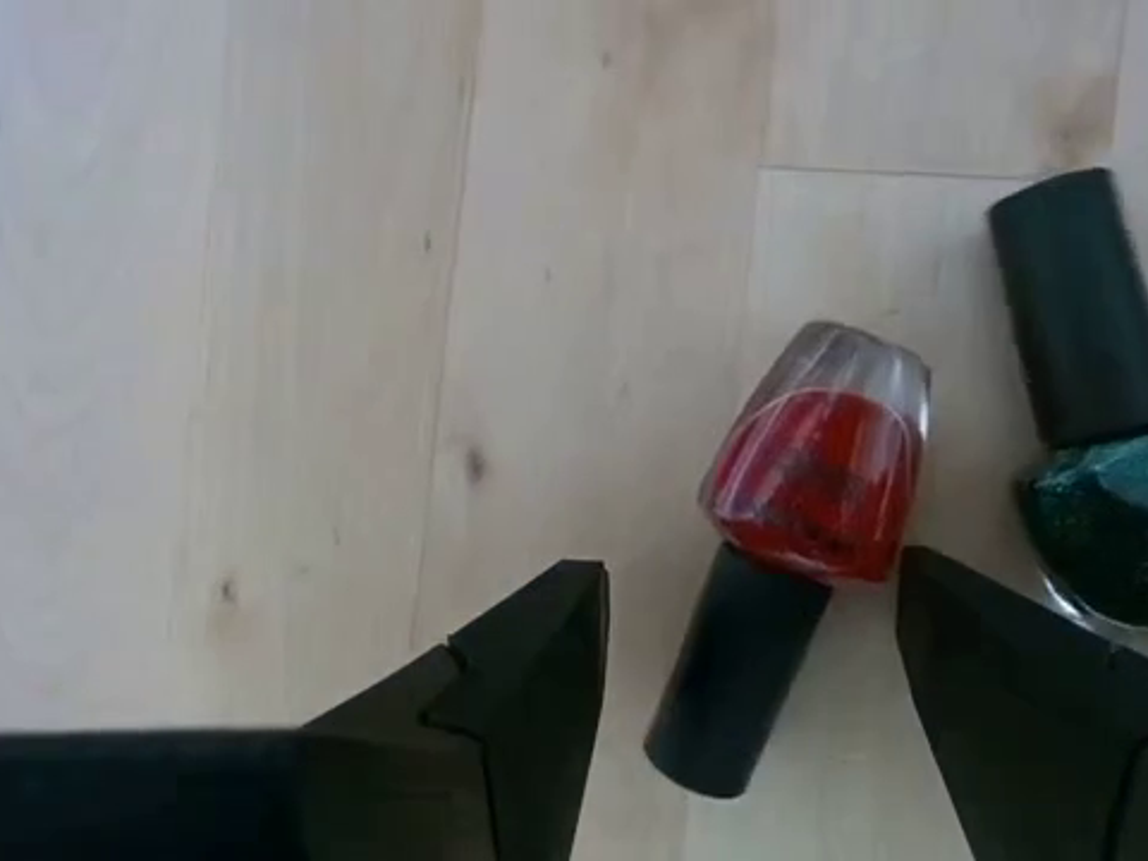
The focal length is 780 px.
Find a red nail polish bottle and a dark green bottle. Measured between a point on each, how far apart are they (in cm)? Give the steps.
Red nail polish bottle: pixel (809, 481), depth ≈ 9.4 cm
Dark green bottle: pixel (1139, 513), depth ≈ 8.9 cm
Difference in the image plane ≈ 3.7 cm
Depth difference = 9.4 − 8.9 = 0.5 cm
Total distance = √(difference in the image plane² + depth difference²) = √(3.7² + 0.5²) = 3.7 cm
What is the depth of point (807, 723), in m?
0.106
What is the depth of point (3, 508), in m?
0.131
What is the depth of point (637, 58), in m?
0.111
